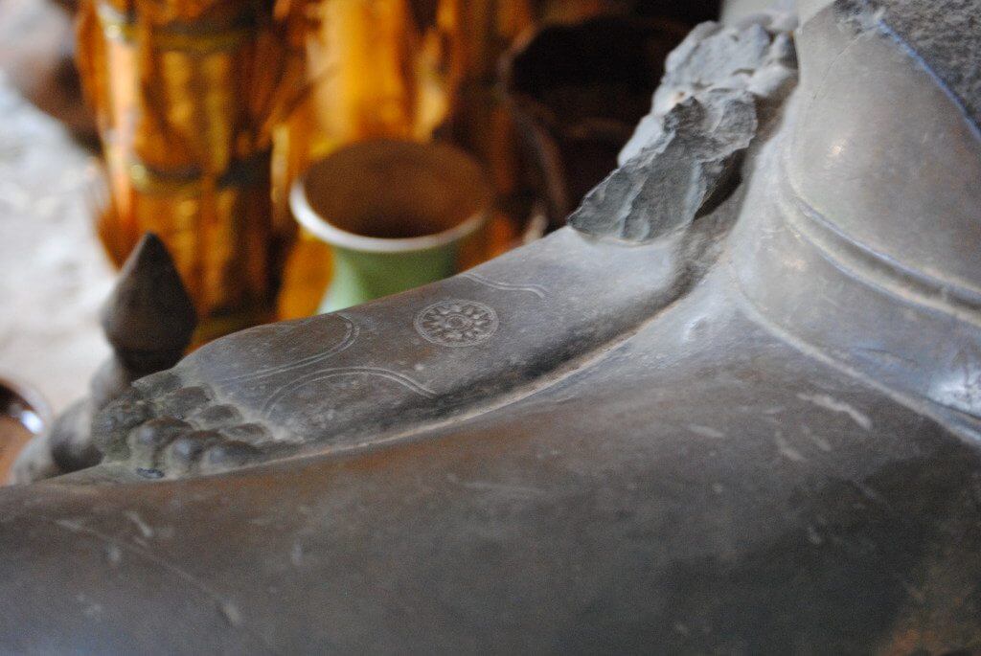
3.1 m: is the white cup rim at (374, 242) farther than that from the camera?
No
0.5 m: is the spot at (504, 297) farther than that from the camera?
Yes
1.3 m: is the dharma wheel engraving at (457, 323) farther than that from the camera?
No
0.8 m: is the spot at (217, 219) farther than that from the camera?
Yes
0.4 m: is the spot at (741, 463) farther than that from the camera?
Yes
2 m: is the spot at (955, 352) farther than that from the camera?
No
